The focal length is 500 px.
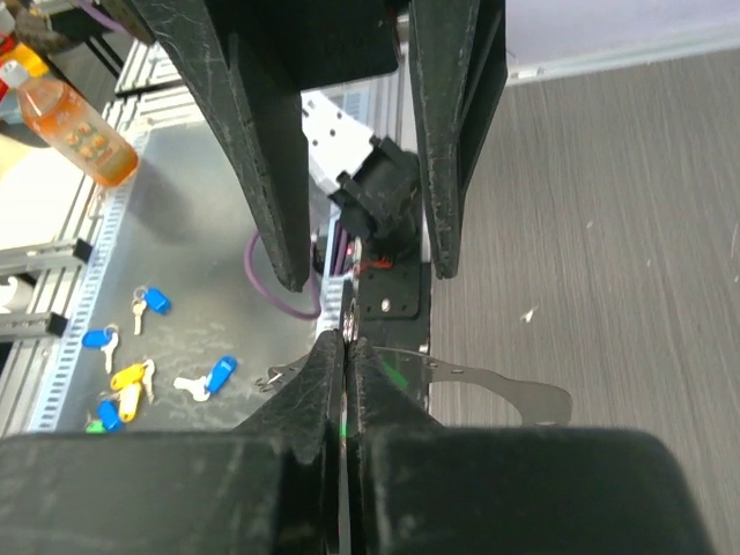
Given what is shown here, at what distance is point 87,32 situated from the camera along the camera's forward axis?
4.315 feet

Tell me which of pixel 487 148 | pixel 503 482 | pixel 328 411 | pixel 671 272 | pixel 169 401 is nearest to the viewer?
pixel 503 482

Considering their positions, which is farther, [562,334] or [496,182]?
[496,182]

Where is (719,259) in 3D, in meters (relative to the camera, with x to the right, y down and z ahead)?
(0.333, -0.017, 0.481)

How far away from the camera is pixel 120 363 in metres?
0.62

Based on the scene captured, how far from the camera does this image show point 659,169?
0.54 metres

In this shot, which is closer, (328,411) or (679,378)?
(328,411)

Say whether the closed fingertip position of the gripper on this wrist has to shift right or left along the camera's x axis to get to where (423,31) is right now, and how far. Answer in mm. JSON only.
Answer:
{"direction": "right", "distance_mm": 20}

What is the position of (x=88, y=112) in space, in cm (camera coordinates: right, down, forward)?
(-39.1, -22.9, 68.0)

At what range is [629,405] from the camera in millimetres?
447

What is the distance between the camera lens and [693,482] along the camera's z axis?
16.09 inches

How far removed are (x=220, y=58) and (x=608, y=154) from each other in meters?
0.54

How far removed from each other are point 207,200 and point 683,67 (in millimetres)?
624

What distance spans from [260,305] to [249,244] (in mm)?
90

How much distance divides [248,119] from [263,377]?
0.46 m

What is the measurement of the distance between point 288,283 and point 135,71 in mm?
936

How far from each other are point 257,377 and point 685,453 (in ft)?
1.36

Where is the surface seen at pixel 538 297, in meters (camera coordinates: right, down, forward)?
(0.171, 0.021, 0.514)

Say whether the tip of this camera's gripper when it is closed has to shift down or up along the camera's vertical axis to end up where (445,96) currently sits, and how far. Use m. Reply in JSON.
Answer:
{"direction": "up", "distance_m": 0.064}

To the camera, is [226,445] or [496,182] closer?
[226,445]

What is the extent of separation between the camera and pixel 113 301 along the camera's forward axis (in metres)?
0.67

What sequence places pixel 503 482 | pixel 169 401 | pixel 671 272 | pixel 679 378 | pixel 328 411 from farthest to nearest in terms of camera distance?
pixel 169 401, pixel 671 272, pixel 679 378, pixel 328 411, pixel 503 482

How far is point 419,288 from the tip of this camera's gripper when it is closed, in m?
0.40

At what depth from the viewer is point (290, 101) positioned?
6.66 inches

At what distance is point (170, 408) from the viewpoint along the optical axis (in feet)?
1.87

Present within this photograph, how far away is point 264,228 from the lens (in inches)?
5.70

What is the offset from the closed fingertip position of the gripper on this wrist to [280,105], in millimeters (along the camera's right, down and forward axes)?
(-22, -74, 10)
